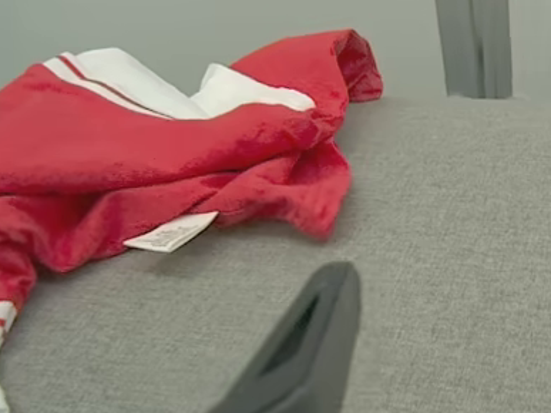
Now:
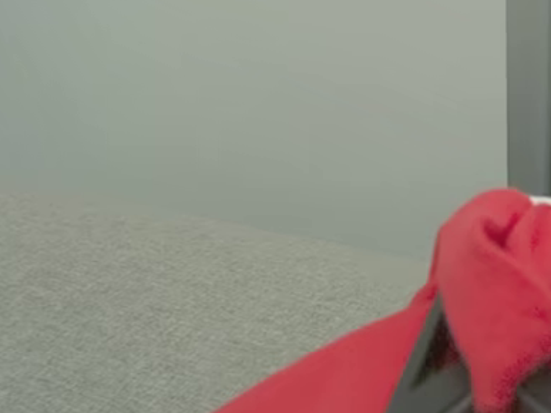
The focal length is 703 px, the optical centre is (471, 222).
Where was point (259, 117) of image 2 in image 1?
[228, 43]
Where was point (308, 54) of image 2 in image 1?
out of view
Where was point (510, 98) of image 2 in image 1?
out of view
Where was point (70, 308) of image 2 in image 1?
hidden
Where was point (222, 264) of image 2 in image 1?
hidden
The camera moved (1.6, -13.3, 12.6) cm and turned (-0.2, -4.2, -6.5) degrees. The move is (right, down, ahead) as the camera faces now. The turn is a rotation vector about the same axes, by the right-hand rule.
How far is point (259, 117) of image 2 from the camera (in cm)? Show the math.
Match in image 1: (228, 43)
Lens distortion: small
With the camera's turn undone = (228, 43) rotated by (0.2, 4.2, 6.5) degrees = (305, 21)
Shift in y = 21 - 117 = -96 px
Pixels from centre = 21 - 222 = -201 px
Depth = (focal length · move down - pixels from centre · move ahead) / shift = (703 · (-13.3) - (-201) · 12.6) / (-96) = (-9349.9 - (-2532.6)) / (-96) = -6817.3 / (-96) = 71.0 cm
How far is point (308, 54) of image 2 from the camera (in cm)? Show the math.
Match in image 1: out of view, so can't triangulate
Depth by eye ≈ 64.7 cm
